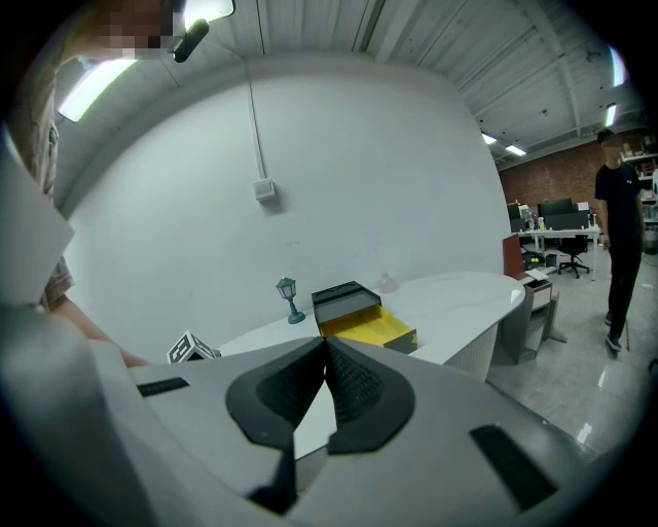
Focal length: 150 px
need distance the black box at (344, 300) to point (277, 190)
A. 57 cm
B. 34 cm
A
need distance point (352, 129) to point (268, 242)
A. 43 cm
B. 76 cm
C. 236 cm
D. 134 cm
B
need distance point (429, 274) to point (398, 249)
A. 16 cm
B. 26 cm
B
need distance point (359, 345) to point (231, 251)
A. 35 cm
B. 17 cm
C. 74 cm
C
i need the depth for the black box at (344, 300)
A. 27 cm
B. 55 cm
B
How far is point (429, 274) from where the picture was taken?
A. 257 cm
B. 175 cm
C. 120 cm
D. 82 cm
D
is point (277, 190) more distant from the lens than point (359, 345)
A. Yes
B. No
A
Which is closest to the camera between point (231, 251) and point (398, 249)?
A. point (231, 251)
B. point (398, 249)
A
